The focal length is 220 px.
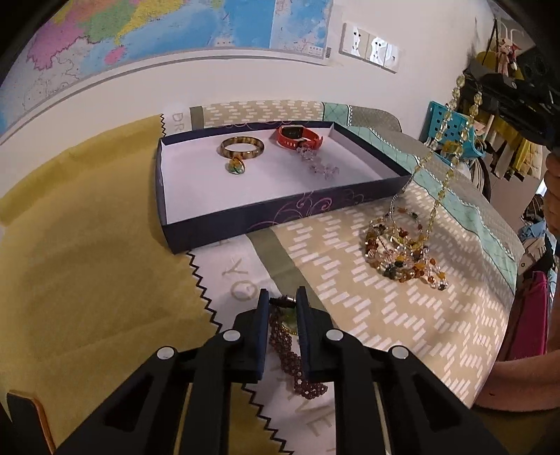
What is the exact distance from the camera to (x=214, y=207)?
7.64 inches

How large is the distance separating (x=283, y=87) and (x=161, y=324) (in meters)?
0.450

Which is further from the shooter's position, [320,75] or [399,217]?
[320,75]

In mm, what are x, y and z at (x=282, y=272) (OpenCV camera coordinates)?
(1, 23, 159)

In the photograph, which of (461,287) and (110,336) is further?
(461,287)

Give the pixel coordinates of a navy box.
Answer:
[245,220]

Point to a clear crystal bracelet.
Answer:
(316, 162)

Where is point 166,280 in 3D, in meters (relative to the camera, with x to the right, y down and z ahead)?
(-0.084, 0.028, 0.140)

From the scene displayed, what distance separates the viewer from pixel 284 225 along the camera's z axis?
0.191 m

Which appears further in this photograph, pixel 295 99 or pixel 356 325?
pixel 295 99

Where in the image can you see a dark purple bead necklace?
[290, 364]

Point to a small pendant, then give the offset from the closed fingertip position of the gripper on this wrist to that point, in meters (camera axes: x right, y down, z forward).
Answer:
[236,167], offset (-0.050, -0.121, 0.103)

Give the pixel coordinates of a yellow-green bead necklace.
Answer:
[446, 120]

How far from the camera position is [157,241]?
16.2 cm

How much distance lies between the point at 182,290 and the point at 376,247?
167mm

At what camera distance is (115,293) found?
0.124 metres

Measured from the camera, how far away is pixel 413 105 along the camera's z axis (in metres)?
0.570

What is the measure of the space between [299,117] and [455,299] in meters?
0.429

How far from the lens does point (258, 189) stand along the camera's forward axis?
8.66 inches

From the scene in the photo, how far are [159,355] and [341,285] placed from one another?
0.132m

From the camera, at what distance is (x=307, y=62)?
0.334m

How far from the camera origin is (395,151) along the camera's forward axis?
14.53 inches

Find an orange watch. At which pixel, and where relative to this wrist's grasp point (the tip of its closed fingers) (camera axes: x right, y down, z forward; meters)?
(292, 132), offset (0.019, -0.210, 0.183)
